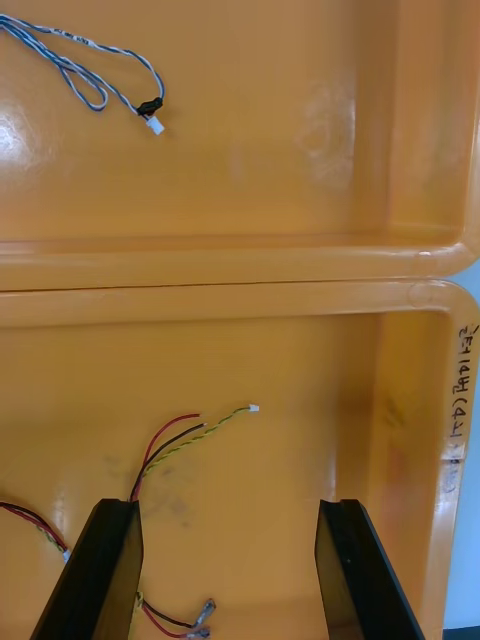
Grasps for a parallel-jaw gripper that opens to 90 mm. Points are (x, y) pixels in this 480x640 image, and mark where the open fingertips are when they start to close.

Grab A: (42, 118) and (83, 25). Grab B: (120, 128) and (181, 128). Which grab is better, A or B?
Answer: B

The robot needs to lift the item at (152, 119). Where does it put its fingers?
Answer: [[117, 117], [183, 121]]

